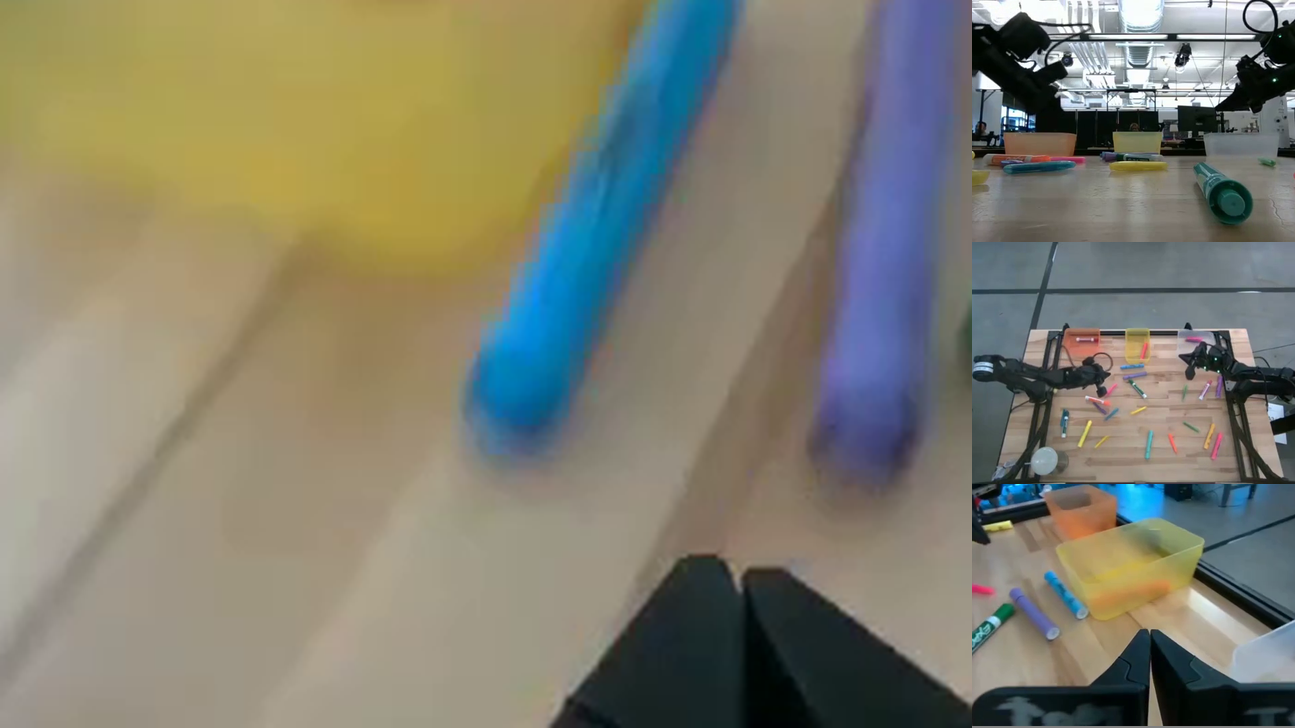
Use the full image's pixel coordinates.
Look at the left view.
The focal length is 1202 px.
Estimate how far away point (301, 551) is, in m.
0.20
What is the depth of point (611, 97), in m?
0.23
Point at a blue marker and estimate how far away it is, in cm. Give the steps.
Location: (611, 198)
Endpoints: (572, 176), (656, 213)
Apparent size = √((656 - 572)² + (213 - 176)²) = 92 px
Actual size ≈ 1.7 cm
Depth = focal length · actual size / apparent size = 1202 · 1.7 / 92 = 22.2 cm
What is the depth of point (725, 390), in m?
0.21
